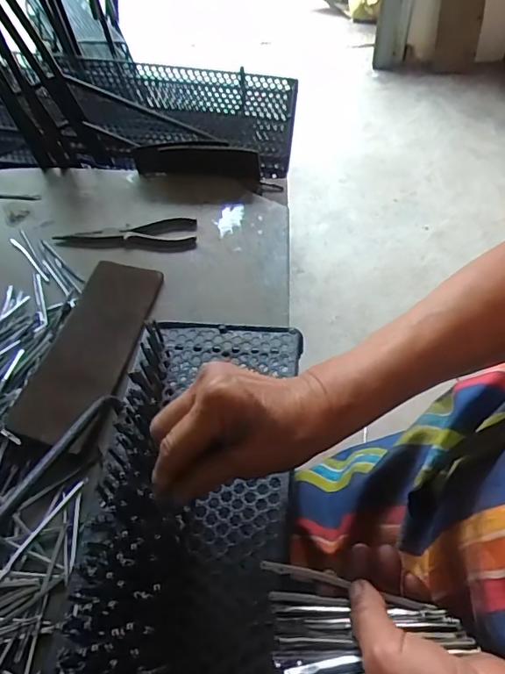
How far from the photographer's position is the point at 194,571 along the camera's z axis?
341 millimetres

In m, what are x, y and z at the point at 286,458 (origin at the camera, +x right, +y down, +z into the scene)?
(0.021, 0.074, 0.309)

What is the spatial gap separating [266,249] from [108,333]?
8.94 inches

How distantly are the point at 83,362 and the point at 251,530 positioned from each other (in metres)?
0.28

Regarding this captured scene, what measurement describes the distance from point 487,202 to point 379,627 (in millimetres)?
1503

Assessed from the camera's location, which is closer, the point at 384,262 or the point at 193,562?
the point at 193,562

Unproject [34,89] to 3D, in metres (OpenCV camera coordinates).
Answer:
(-0.287, -0.327, 0.665)

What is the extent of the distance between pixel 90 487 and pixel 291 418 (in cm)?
25.1

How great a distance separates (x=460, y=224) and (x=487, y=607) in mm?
1345

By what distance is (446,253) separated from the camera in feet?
4.54

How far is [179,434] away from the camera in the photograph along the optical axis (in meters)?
0.30

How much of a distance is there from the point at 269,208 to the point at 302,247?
727 millimetres

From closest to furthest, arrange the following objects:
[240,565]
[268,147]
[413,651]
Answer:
[413,651]
[240,565]
[268,147]

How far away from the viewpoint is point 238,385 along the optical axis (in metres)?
0.30

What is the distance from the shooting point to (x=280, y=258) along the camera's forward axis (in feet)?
2.11

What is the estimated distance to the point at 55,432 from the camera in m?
0.48

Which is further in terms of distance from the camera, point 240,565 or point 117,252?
point 117,252

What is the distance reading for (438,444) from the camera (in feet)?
1.35

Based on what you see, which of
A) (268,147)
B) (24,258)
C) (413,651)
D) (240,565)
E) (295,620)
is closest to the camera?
(413,651)

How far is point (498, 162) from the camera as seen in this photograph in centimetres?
163.3

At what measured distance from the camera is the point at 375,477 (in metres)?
0.43

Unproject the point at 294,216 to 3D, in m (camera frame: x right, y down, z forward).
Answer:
(0.124, -0.360, 1.506)

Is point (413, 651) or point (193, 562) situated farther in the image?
point (193, 562)
